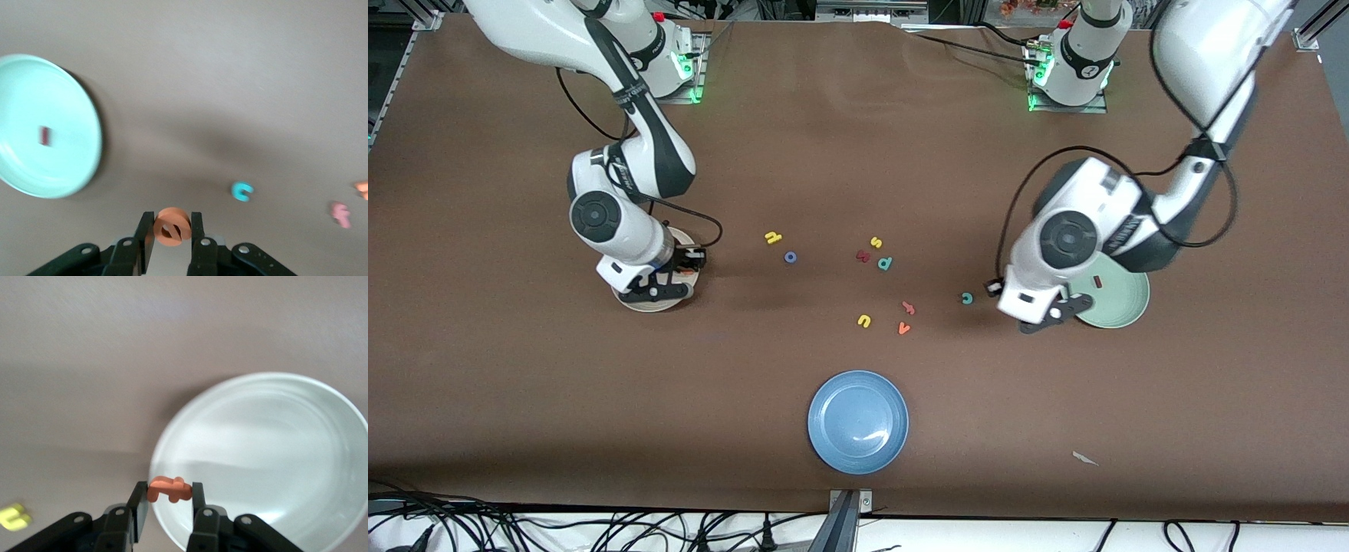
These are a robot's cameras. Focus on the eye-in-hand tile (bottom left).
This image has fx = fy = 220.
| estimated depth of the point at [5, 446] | 219 mm |
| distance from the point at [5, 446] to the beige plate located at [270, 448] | 260 mm |
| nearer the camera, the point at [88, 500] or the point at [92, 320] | the point at [92, 320] |
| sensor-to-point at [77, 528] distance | 103 mm |
